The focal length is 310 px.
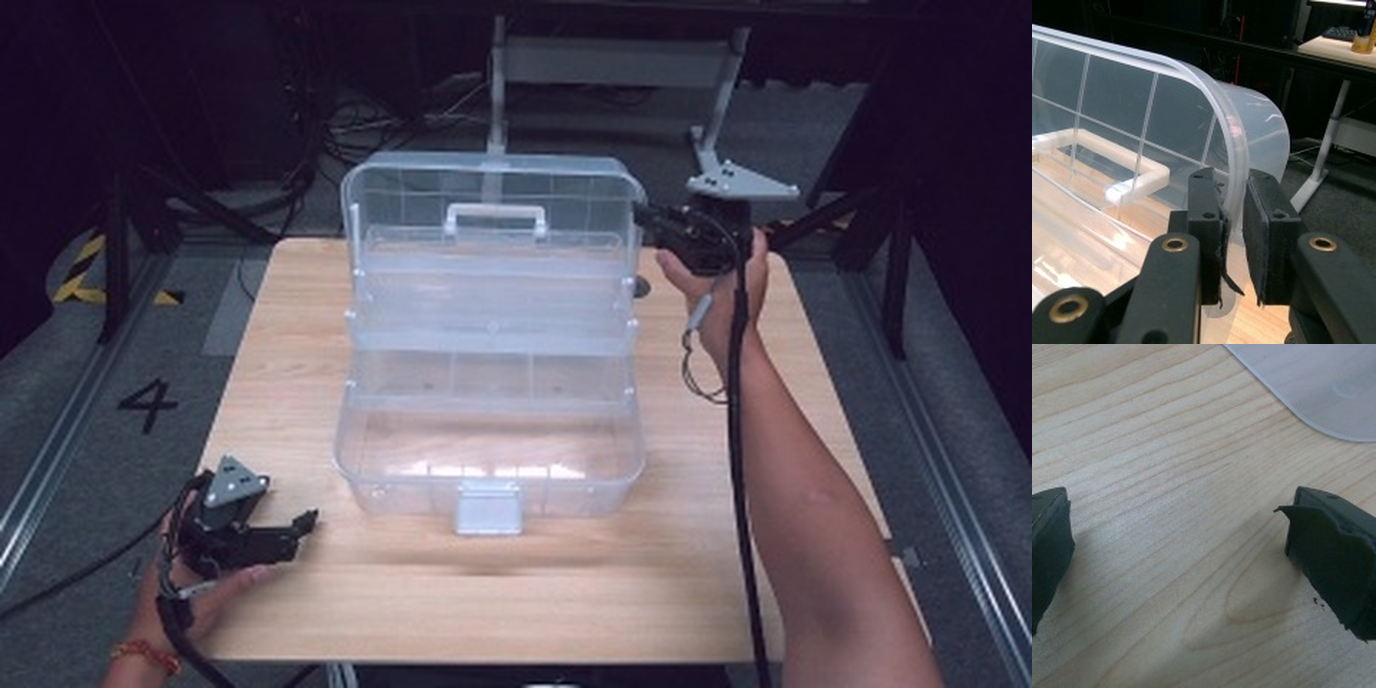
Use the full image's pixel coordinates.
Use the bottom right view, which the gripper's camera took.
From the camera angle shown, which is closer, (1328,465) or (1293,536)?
(1293,536)

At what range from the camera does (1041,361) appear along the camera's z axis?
0.135m

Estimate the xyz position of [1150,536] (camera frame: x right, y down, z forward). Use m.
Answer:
(-0.019, 0.007, 0.108)

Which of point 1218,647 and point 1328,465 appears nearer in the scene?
point 1218,647

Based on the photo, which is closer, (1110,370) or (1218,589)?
(1218,589)

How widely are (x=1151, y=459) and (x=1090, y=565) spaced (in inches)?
1.87

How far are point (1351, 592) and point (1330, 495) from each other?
0.027m

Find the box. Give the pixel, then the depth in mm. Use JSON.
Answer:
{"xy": [1356, 387], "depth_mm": 149}

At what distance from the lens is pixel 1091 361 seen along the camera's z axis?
0.453 feet

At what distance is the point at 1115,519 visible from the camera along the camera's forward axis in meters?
0.109

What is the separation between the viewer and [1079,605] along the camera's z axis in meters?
0.096

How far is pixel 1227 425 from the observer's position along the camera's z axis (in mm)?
133

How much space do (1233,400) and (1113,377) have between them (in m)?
0.055

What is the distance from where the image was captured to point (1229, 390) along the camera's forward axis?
140 mm

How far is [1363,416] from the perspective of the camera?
14.2 cm

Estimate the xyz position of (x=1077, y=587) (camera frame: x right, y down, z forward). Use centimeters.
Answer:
(-4.2, 2.4, 9.8)

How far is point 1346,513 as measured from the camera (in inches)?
3.20
